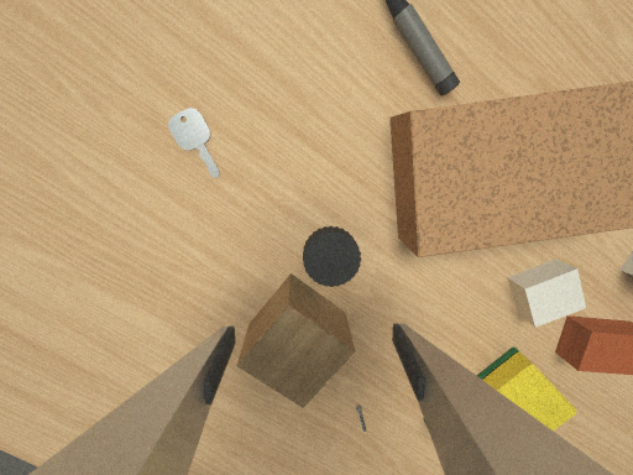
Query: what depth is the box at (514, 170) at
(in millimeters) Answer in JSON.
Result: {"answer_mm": 194}
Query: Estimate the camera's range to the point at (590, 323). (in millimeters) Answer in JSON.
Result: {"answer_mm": 264}
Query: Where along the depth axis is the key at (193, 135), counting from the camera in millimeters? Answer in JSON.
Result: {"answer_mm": 223}
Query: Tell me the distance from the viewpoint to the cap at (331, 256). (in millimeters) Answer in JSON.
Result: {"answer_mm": 235}
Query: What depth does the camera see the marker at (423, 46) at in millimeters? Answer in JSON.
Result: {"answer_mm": 206}
